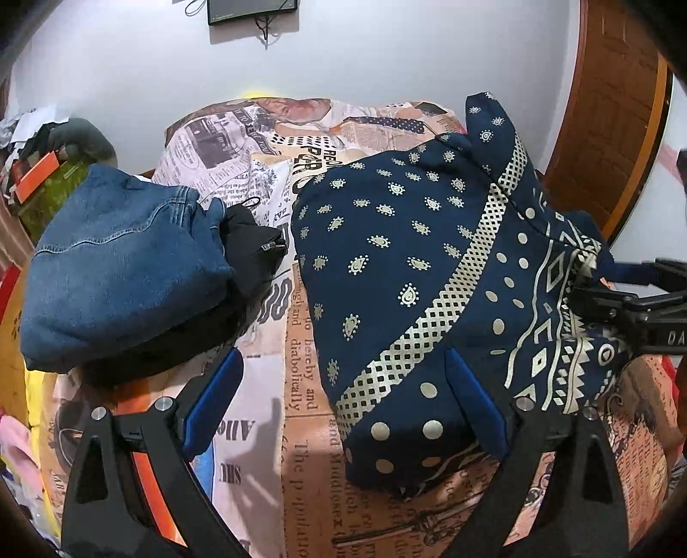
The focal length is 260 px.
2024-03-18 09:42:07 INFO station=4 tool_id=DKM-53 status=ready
Q1. Of the bed @ x=296, y=352 and the point at x=153, y=136, which one is farther from the camera?
A1. the point at x=153, y=136

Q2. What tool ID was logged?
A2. The logged tool ID is DKM-53.

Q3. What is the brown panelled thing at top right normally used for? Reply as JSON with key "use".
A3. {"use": "closing off or entering a room"}

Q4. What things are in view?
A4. There is a navy patterned cloth, folded denim and black clothes, a newspaper-print sheet, a wooden door, part of a wall-mounted screen and black gripper jaws.

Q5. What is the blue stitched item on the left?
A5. A folded denim garment

